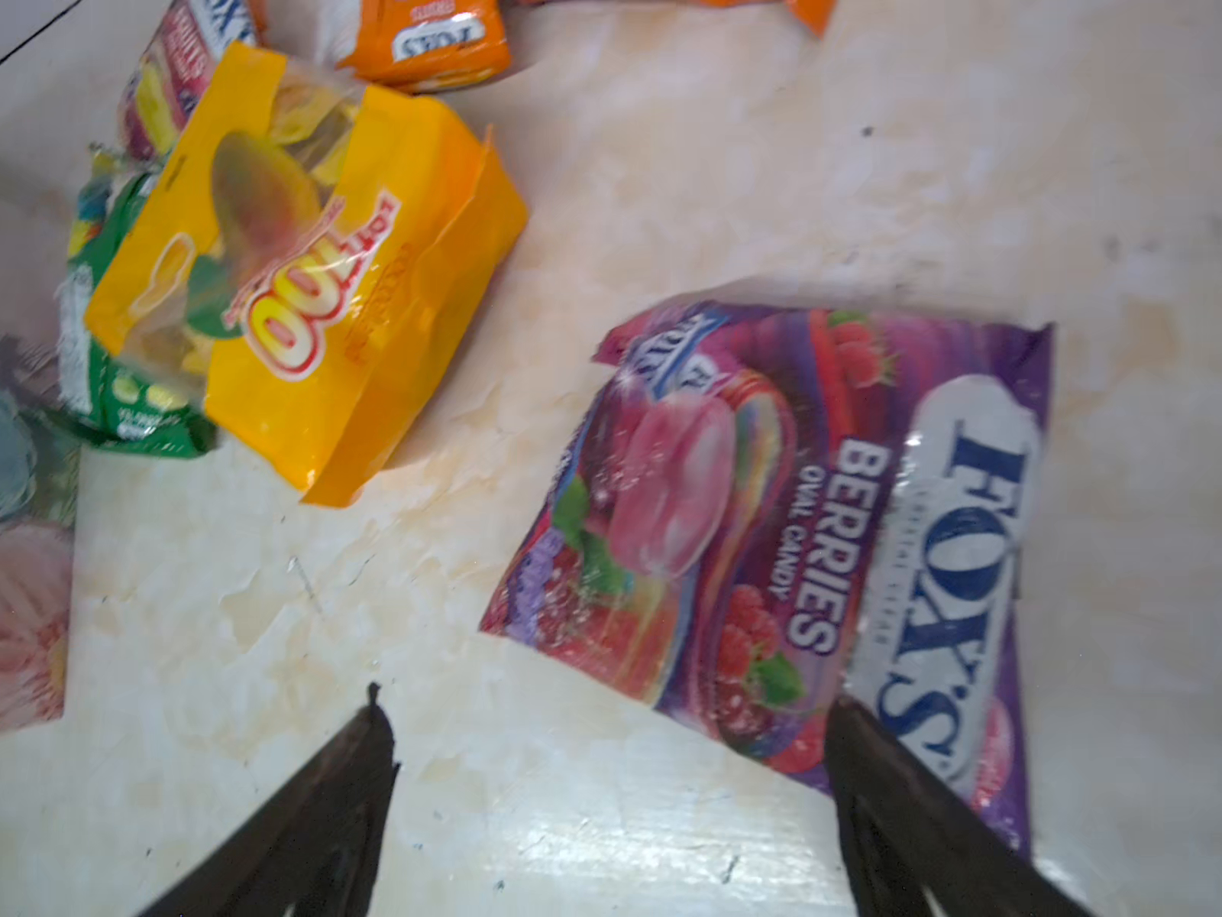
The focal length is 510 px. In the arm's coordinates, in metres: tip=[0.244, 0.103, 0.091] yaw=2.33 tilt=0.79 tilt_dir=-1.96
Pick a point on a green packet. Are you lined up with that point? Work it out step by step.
Green packet: at (120, 412)
Where the gripper would land if it went straight down: (678, 671)
Error right in the picture ≈ -0.288 m
Error up in the picture ≈ 0.103 m
Picture right, in the arm's axes = (cos(yaw), sin(yaw)) = (cos(2.33), sin(2.33)) = (-0.688, 0.725)
Picture up, in the arm's axes = (-sin(yaw), cos(yaw)) = (-0.725, -0.688)
Move = error right · picture right + error up · picture up = -0.288 · (-0.688, 0.725) + 0.103 · (-0.725, -0.688) = (0.123, -0.280) m
Target = tip + move = (0.244, 0.103) + (0.123, -0.280) = (0.367, -0.177) m
Distance to move = √(0.123² + (-0.280)²) = 0.306 m
Lined up (within 0.02 m)? 0.306 ≥ 0.02, so no
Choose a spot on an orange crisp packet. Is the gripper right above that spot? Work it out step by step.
Orange crisp packet: at (329, 224)
Where the gripper would land if it went straight down: (678, 671)
Error right in the picture ≈ -0.107 m
Error up in the picture ≈ 0.137 m
Picture right, in the arm's axes = (cos(yaw), sin(yaw)) = (cos(2.33), sin(2.33)) = (-0.688, 0.725)
Picture up, in the arm's axes = (-sin(yaw), cos(yaw)) = (-0.725, -0.688)
Move = error right · picture right + error up · picture up = -0.107 · (-0.688, 0.725) + 0.137 · (-0.725, -0.688) = (-0.026, -0.172) m
Target = tip + move = (0.244, 0.103) + (-0.026, -0.172) = (0.218, -0.069) m
Distance to move = √((-0.026)² + (-0.172)²) = 0.174 m
Lined up (within 0.02 m)? 0.174 ≥ 0.02, so no
